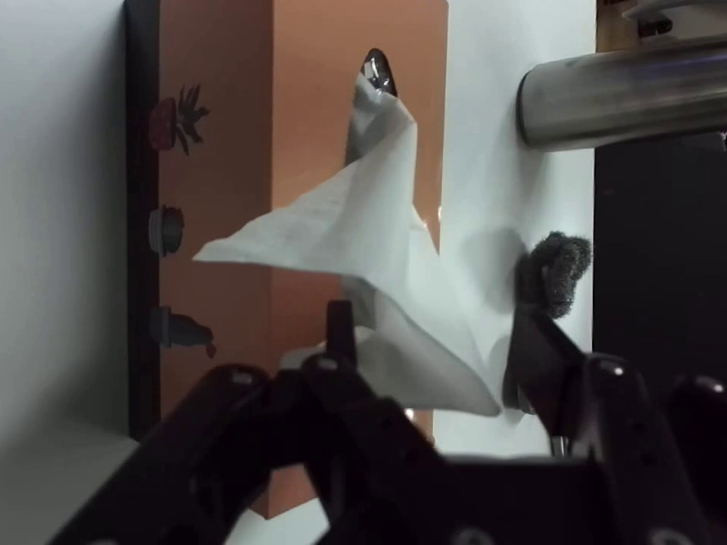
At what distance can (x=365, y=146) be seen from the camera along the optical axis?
0.245 m

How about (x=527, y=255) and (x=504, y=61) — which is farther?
(x=527, y=255)

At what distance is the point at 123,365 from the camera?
29.1 cm

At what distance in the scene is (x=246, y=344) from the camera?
0.221 meters

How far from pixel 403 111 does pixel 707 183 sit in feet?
2.369

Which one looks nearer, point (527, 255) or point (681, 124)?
point (681, 124)

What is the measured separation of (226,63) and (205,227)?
0.068 meters

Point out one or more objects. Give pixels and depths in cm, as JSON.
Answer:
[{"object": "steel flask", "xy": [637, 95], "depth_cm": 53.3}, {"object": "salmon-pink tissue box", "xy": [310, 136], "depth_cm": 22.2}, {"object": "white tissue", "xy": [379, 219], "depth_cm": 16.1}]

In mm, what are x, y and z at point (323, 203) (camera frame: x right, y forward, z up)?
(-13, 175, 22)

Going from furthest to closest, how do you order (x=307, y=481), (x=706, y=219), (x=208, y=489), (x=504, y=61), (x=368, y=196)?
(x=706, y=219), (x=504, y=61), (x=307, y=481), (x=368, y=196), (x=208, y=489)

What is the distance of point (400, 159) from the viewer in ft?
0.622

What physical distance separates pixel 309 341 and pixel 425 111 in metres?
0.131

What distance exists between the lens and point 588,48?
2.387 feet

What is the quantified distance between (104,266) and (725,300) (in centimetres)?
81.5

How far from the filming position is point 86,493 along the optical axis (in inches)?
11.07

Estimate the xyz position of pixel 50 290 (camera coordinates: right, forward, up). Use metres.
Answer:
(-0.151, 0.261, -0.009)

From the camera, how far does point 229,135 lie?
224 mm

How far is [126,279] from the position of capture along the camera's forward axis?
0.289 m
